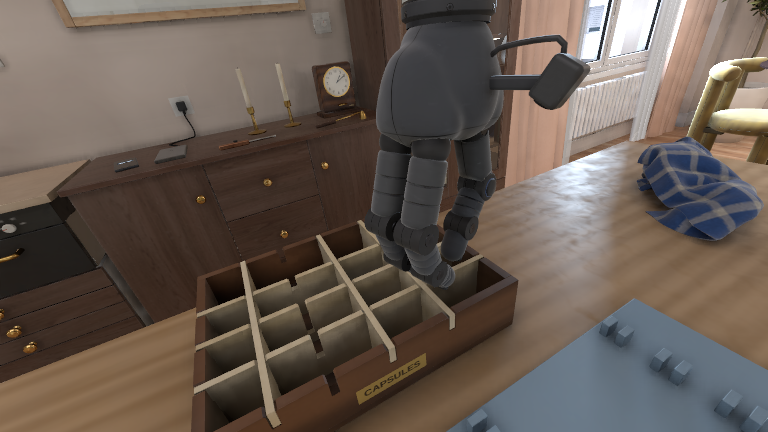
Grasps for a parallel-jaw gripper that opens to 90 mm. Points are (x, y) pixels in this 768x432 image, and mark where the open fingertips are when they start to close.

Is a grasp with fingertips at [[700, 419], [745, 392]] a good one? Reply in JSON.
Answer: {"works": true}

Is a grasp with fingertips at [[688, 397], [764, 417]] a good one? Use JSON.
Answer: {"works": false, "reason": "blocked"}

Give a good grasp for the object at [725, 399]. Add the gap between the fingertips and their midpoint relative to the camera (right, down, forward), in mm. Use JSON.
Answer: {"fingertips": [[701, 427], [748, 388]], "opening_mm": 63, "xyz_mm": [266, 149, 238]}

